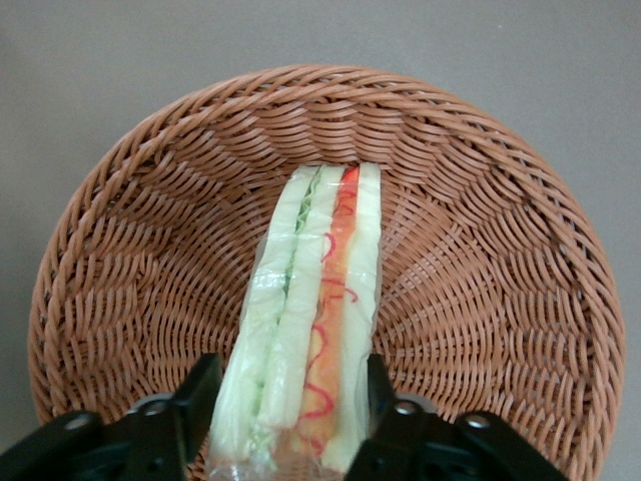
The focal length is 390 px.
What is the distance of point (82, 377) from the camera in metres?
0.210

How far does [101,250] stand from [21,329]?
11.3 cm

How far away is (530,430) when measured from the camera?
21.0 centimetres

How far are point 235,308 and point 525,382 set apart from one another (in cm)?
17.0

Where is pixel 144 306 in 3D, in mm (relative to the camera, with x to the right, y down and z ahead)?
(-108, 36, 234)

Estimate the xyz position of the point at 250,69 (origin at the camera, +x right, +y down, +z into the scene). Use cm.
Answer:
(-4.2, -10.2, 22.3)

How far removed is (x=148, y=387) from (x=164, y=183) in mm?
128

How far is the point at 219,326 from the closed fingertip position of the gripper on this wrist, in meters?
0.087

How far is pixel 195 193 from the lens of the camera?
8.54 inches

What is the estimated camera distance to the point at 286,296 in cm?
14.5

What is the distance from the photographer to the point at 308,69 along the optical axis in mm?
172

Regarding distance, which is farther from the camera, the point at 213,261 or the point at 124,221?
the point at 213,261

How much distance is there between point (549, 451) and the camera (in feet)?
0.657

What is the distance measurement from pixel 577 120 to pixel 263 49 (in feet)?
0.597

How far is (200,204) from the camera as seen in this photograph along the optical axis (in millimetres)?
224

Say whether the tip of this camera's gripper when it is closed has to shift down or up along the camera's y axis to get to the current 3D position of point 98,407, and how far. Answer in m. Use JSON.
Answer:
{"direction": "down", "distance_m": 0.038}

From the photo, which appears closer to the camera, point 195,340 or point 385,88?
point 385,88

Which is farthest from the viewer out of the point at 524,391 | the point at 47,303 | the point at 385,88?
the point at 524,391

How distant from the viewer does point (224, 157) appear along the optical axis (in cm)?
20.4

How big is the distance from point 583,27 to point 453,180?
114mm

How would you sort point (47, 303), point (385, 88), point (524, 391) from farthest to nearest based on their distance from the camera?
point (524, 391), point (47, 303), point (385, 88)

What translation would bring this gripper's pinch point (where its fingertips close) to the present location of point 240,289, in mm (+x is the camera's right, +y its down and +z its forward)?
(-37, -26, 69)

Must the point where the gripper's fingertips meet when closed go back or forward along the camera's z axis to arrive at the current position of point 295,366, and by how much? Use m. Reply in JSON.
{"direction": "back", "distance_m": 0.037}

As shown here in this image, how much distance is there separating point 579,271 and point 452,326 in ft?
0.241

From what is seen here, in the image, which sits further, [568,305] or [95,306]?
[95,306]

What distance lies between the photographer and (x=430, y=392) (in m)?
0.230

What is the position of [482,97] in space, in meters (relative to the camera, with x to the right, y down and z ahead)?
(0.090, -0.084, 0.218)
